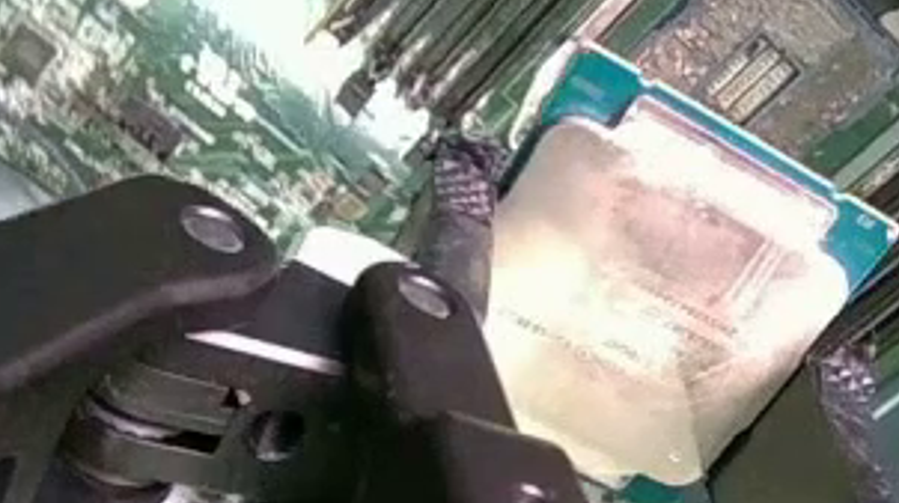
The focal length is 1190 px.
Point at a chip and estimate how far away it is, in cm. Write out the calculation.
Position in the image: (647, 293)
Edge pixels: (498, 202), (784, 373)
Apparent size = sqrt((784 - 498)^2 + (373 - 202)^2) = 333 px
Real size ≈ 4.2 cm
Distance from the camera = focal length * real size / apparent size = 1190 * 4.2 / 333 = 15.0 cm
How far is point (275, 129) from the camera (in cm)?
29.1
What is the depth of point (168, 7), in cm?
27.5
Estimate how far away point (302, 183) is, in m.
0.298
